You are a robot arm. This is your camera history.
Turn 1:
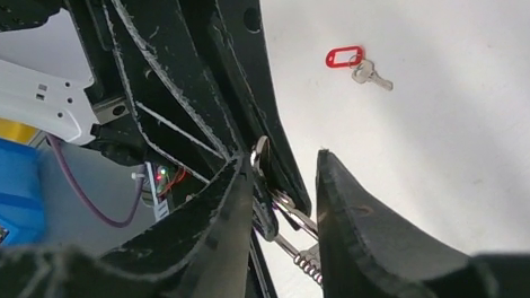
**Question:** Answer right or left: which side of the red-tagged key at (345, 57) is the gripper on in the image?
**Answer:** Left

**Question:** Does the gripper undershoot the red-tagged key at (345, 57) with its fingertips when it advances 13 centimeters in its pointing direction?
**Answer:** Yes

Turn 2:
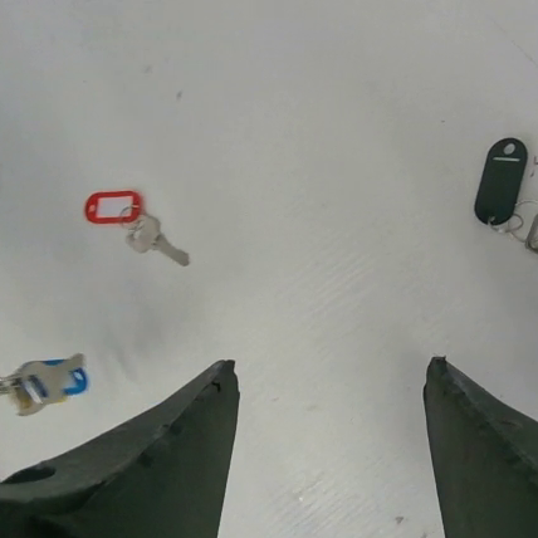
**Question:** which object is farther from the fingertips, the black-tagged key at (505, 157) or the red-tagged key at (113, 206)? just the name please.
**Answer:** The red-tagged key

